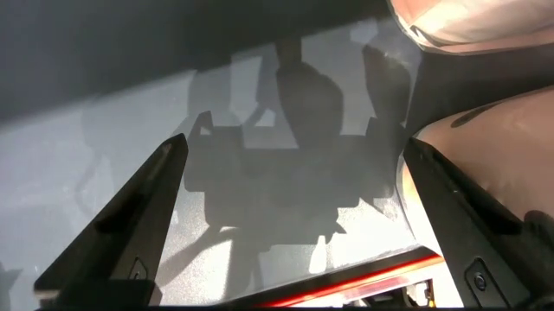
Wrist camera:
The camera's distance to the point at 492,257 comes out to 7.4 centimeters.
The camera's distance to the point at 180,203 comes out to 16.7 centimeters.
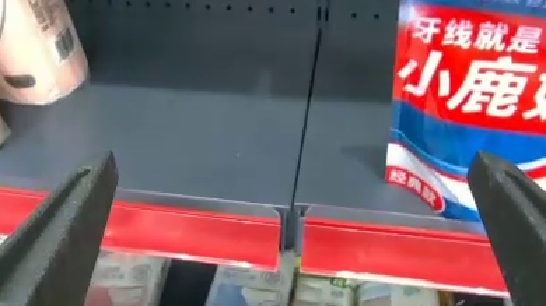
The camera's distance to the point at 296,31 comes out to 52.7 centimeters.
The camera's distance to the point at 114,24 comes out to 53.2 centimeters.
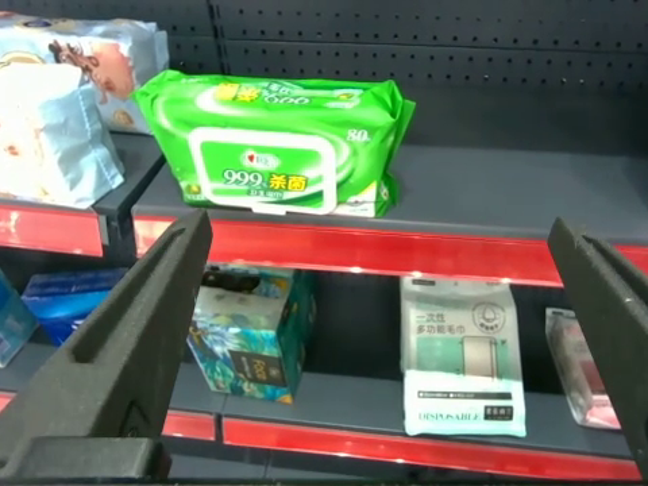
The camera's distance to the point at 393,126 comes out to 32.1 centimeters.
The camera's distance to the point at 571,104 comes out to 53.5 centimeters.
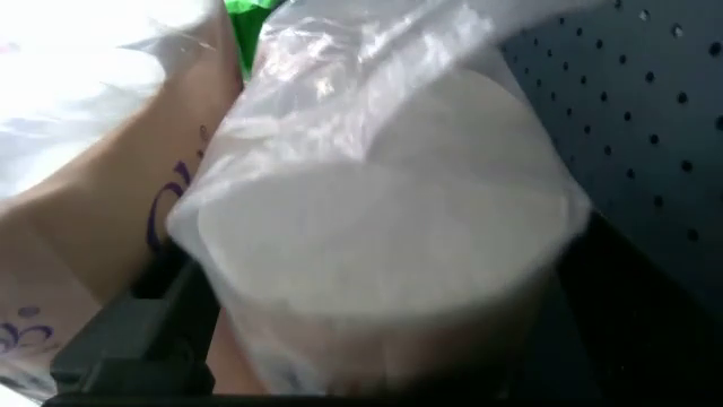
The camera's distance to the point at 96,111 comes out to 8.9 centimeters.
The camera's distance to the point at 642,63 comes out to 22.2 centimeters.
